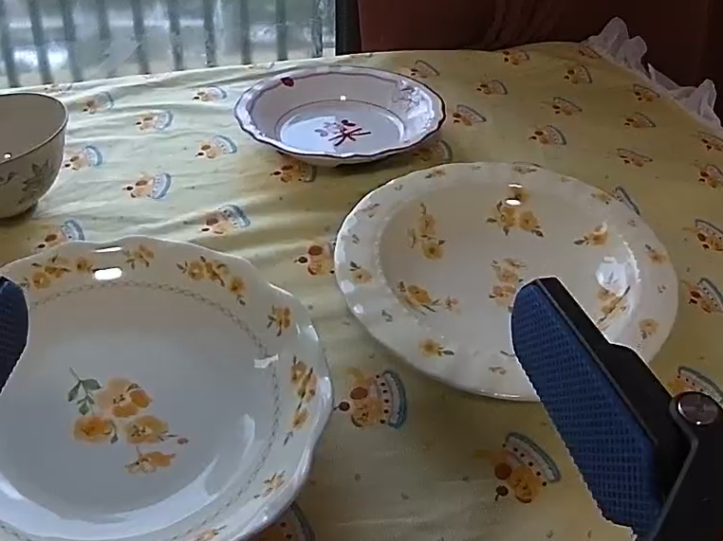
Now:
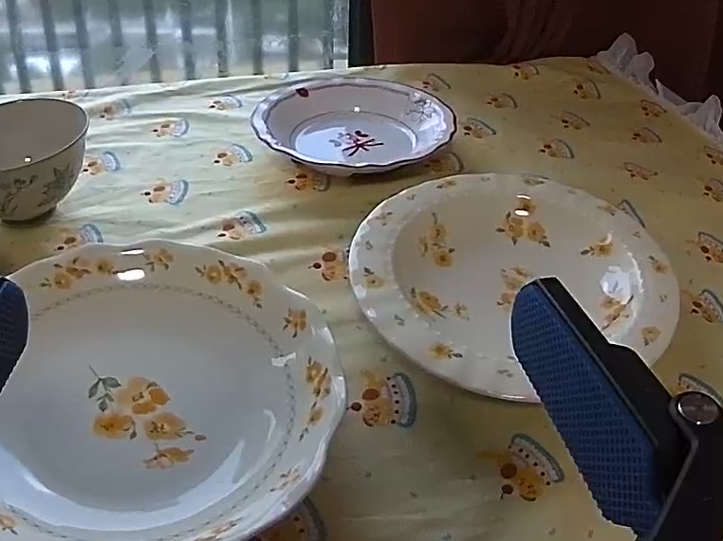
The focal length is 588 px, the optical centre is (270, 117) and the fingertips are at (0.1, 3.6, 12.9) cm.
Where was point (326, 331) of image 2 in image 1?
[312, 329]
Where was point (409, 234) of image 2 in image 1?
[397, 226]
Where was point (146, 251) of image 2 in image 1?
[125, 248]
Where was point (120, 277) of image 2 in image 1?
[98, 275]
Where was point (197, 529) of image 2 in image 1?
[180, 537]
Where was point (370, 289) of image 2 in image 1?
[357, 284]
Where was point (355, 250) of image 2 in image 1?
[341, 243]
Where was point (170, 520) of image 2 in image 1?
[152, 528]
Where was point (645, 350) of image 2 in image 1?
[644, 344]
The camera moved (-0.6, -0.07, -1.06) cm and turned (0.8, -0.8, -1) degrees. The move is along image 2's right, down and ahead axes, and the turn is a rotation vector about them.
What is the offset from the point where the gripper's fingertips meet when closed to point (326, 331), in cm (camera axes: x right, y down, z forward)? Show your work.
In image 1: (312, 329)
Lens distortion: small
Without the rotation = (312, 329) rotated by (-0.8, 0.8, 1) degrees = (317, 339)
Parallax in x = 317 - 326 = -9 px, too small to triangulate
Depth ≈ 26.9 cm
Right of the camera ≈ 2.7 cm
Down from the camera ≈ 10.4 cm
Offset = (right, down, depth) - fingertips = (2.7, 10.4, 26.9) - (0.1, 3.6, 12.9) = (2.6, 6.8, 14.0) cm
Would the fingertips close on that exact spot? no
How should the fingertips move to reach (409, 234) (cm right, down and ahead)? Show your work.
In image 1: (397, 226)
Lens distortion: small
Without the rotation = (397, 226) rotated by (-0.8, 0.8, 1) degrees = (404, 237)
Parallax in x = 404 - 409 = -5 px, too small to triangulate
Depth ≈ 35.1 cm
Right of the camera ≈ 8.6 cm
Down from the camera ≈ 7.3 cm
Offset = (right, down, depth) - fingertips = (8.6, 7.3, 35.1) - (0.1, 3.6, 12.9) = (8.5, 3.7, 22.2) cm
Would the fingertips close on that exact spot? no
